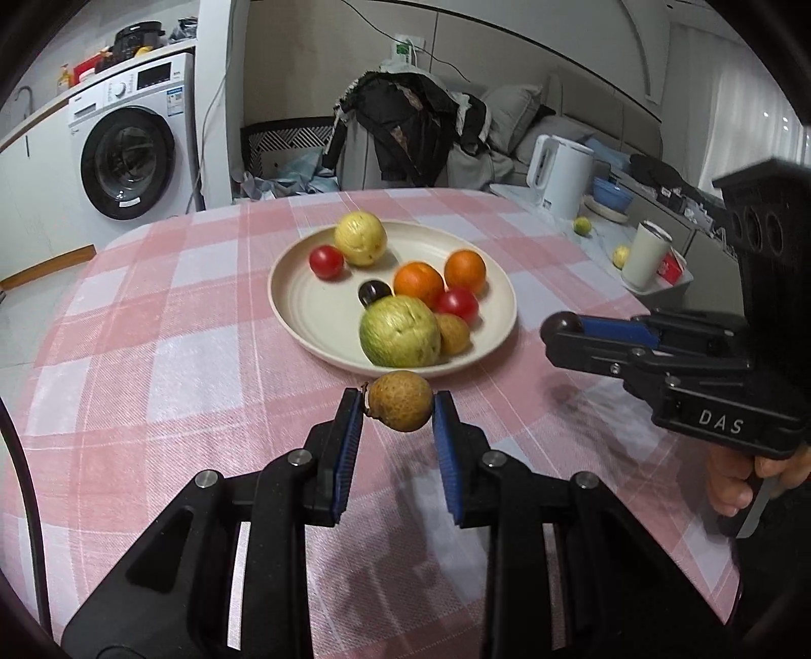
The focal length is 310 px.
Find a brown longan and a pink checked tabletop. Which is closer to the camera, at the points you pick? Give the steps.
Brown longan: at (401, 401), depth ≈ 11.0 cm
Pink checked tabletop: at (178, 355), depth ≈ 18.8 cm
Comparison: 11.0 < 18.8
Closer to the camera: brown longan
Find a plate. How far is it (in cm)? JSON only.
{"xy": [325, 325], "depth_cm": 22.6}
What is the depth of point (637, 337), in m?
0.137
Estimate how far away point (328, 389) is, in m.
0.189
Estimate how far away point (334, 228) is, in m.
0.292
